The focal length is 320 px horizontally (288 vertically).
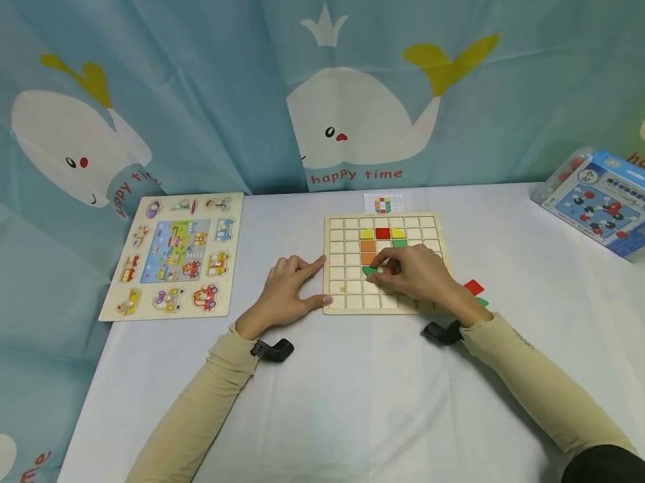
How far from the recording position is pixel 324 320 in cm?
52.6

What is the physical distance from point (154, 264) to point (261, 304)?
0.845ft

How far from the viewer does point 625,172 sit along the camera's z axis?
492 millimetres

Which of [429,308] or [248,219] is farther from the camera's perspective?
[248,219]

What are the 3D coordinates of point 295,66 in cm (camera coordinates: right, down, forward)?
(-3.5, -24.9, 40.8)

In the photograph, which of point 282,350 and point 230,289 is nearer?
point 282,350

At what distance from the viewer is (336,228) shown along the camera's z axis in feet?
2.046

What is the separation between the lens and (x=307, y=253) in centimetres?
59.2

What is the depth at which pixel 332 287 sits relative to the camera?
55.5 centimetres

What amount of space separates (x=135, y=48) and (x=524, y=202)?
0.704 m

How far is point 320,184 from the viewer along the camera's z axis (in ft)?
2.144

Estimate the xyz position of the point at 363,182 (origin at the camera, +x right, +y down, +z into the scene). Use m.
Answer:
(0.084, -0.136, 0.659)

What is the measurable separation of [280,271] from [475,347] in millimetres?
315

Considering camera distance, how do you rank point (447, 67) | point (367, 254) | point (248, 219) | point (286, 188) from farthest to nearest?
point (286, 188) → point (248, 219) → point (367, 254) → point (447, 67)

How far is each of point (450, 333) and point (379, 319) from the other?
4.25 inches

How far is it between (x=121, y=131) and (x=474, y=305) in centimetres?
64.9

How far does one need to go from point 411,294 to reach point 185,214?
0.485 metres

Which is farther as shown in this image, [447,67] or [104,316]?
[104,316]

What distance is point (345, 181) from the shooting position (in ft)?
2.186

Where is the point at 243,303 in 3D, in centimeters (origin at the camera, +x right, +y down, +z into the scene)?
(-13.7, 12.1, 55.8)

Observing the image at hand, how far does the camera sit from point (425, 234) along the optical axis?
0.605 metres

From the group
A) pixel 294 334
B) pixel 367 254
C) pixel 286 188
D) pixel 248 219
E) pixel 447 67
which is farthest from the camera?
pixel 286 188

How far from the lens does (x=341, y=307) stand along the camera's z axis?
21.13 inches
